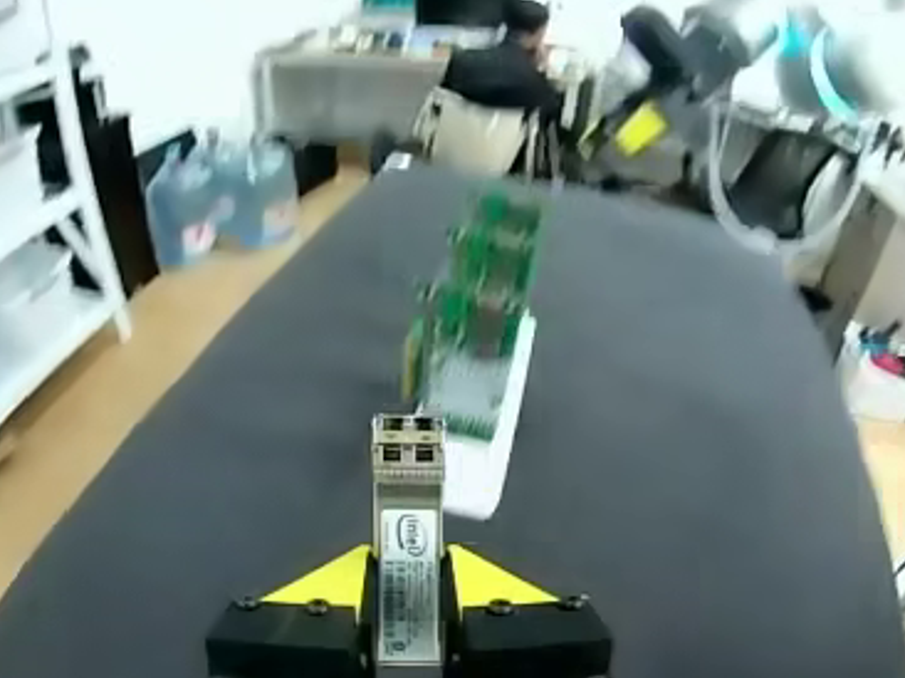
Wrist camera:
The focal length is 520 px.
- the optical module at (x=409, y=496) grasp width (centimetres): 1.6
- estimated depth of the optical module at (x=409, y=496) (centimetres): 11.1
